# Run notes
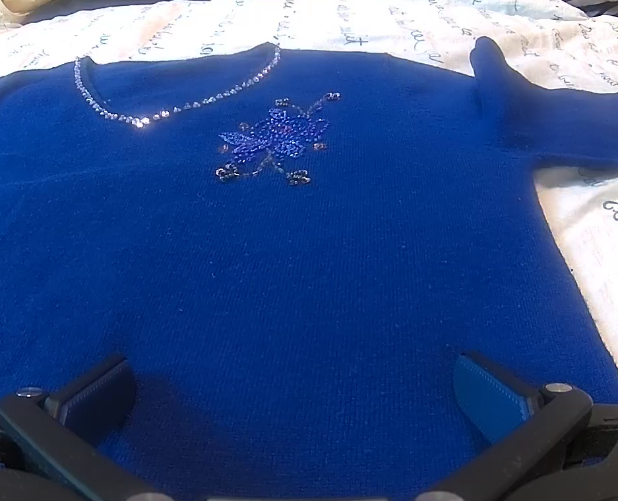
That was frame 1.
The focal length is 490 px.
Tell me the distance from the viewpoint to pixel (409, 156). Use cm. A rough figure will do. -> 24 cm
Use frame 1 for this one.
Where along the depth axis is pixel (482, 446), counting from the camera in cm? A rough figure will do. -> 13 cm
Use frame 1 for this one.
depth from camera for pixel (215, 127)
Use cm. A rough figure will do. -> 28 cm
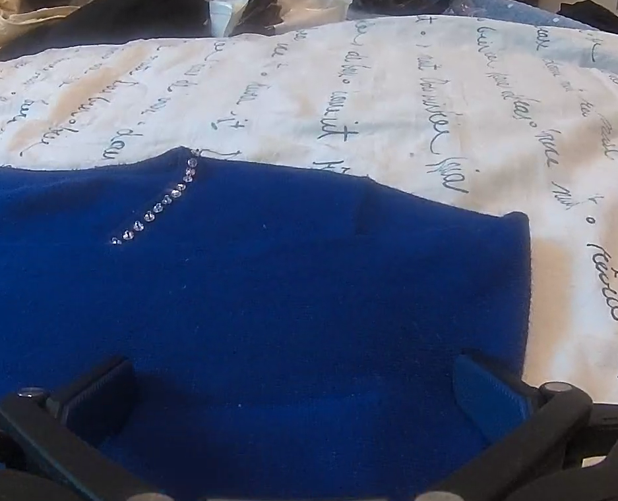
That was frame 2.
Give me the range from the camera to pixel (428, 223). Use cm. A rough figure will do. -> 20 cm
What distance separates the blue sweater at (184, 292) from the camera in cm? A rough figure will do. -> 18 cm
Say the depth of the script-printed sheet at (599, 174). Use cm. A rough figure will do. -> 25 cm
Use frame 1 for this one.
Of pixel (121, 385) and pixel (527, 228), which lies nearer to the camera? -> pixel (121, 385)
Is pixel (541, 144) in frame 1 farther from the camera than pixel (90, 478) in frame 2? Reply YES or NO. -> YES
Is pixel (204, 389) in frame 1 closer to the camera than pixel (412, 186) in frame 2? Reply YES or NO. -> YES
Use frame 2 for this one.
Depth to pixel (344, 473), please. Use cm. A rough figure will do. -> 12 cm
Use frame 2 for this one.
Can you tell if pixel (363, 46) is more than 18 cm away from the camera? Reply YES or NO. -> YES
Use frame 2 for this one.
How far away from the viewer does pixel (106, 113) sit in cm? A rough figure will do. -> 33 cm
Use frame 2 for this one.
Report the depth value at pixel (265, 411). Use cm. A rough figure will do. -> 14 cm
